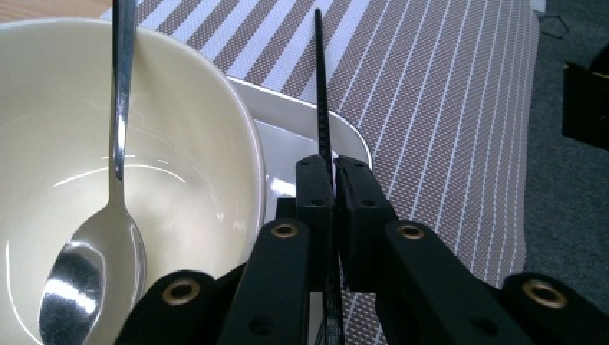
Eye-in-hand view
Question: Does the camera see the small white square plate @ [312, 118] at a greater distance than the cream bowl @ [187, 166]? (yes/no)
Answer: Yes

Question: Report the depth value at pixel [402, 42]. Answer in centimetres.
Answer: 19.6

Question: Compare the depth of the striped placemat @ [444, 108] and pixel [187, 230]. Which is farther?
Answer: striped placemat @ [444, 108]

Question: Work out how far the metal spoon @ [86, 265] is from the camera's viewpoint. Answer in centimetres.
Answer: 11.5

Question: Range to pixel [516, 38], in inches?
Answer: 9.2

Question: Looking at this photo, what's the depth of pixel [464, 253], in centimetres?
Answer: 14.8

